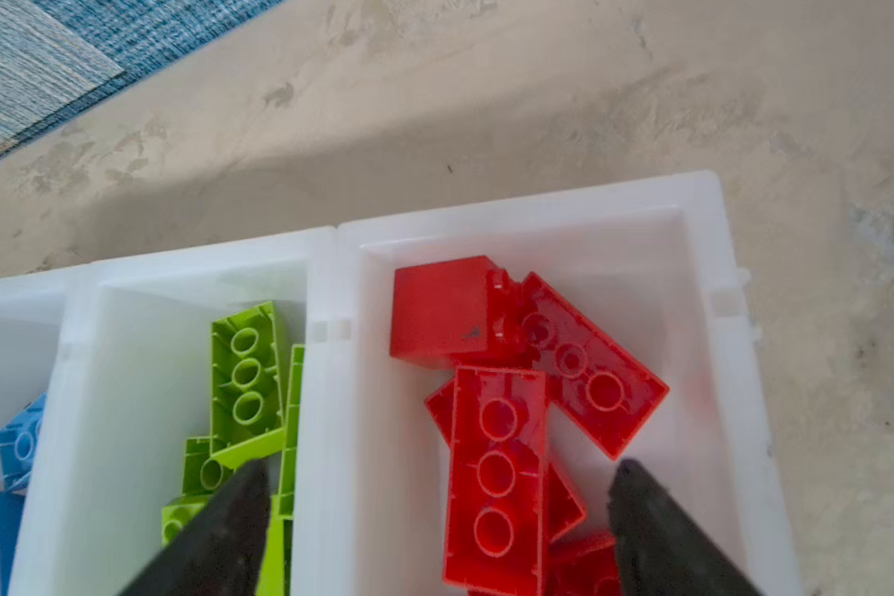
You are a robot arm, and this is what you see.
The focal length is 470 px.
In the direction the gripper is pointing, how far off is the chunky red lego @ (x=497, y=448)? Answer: 46 millimetres
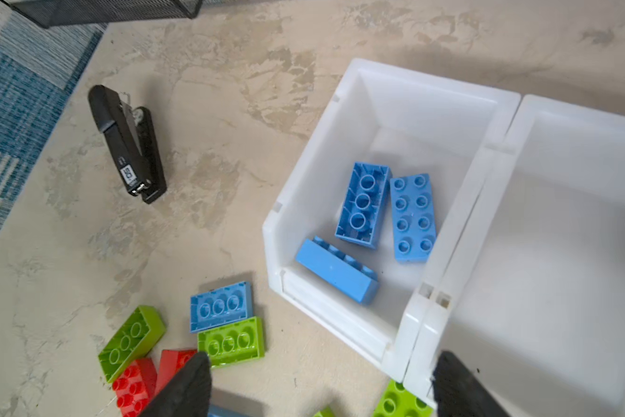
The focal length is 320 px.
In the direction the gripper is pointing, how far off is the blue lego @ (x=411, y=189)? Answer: 163 millimetres
